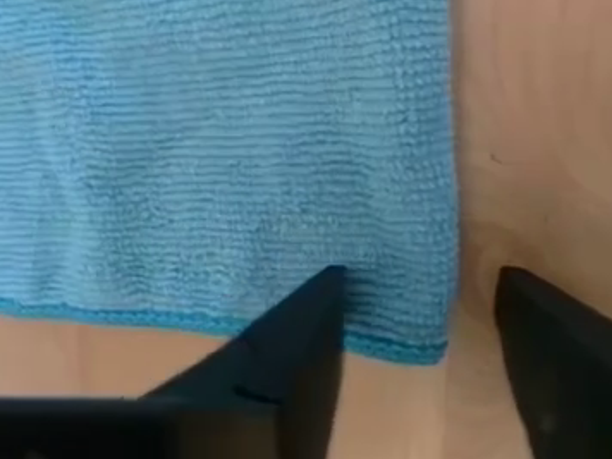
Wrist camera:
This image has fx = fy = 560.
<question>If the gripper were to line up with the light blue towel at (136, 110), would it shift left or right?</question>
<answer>Left.</answer>
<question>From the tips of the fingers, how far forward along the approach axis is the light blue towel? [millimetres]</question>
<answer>About 15 mm.</answer>
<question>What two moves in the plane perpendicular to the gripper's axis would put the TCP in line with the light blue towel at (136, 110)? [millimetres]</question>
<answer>Left 58 mm, up 34 mm.</answer>
